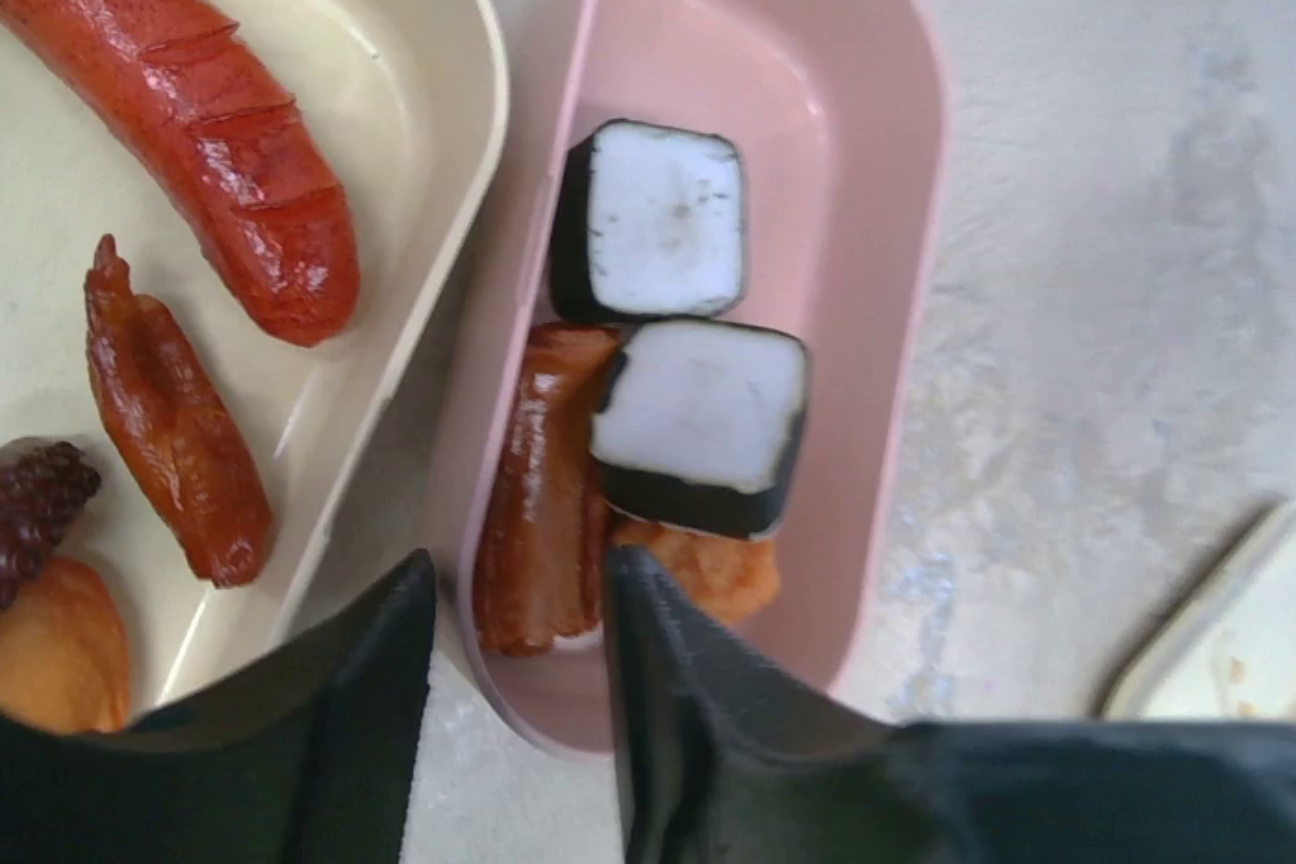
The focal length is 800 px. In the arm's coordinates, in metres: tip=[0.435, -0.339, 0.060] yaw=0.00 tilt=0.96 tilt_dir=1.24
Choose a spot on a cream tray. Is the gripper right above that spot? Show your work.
Cream tray: pixel (427, 86)
Where the gripper would land: (500, 547)
Gap right in the picture ≈ -0.014 m
Gap up in the picture ≈ 0.098 m
Picture right, in the arm's axes = (cos(yaw), sin(yaw)) = (cos(0.00), sin(0.00)) = (1.000, 0.000)
Picture up, in the arm's axes = (-sin(yaw), cos(yaw)) = (0.000, 1.000)
Move = gap right × picture right + gap up × picture up = -0.014 × (1.000, 0.000) + 0.098 × (0.000, 1.000) = (-0.014, 0.098) m
Goal = tip + move = (0.435, -0.339) + (-0.014, 0.098) = (0.421, -0.241) m
Length of the move = √((-0.014)² + 0.098²) = 0.099 m
Lined up (within 0.02 m)? 0.099 ≥ 0.02, so no
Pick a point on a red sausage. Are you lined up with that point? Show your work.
Red sausage: pixel (193, 125)
Where the gripper would land: (500, 547)
Gap right in the picture ≈ -0.059 m
Gap up in the picture ≈ 0.073 m
Picture right, in the arm's axes = (cos(yaw), sin(yaw)) = (cos(0.00), sin(0.00)) = (1.000, 0.000)
Picture up, in the arm's axes = (-sin(yaw), cos(yaw)) = (0.000, 1.000)
Move = gap right × picture right + gap up × picture up = -0.059 × (1.000, 0.000) + 0.073 × (0.000, 1.000) = (-0.059, 0.073) m
Goal = tip + move = (0.435, -0.339) + (-0.059, 0.073) = (0.376, -0.266) m
Length of the move = √((-0.059)² + 0.073²) = 0.094 m
Lined up (within 0.02 m)? 0.094 ≥ 0.02, so no
